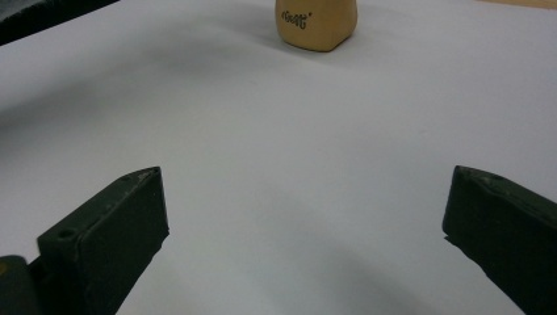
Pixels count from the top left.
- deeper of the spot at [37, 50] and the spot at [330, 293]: The spot at [37, 50]
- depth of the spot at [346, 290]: 13.3 cm
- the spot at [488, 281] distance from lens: 12.7 cm
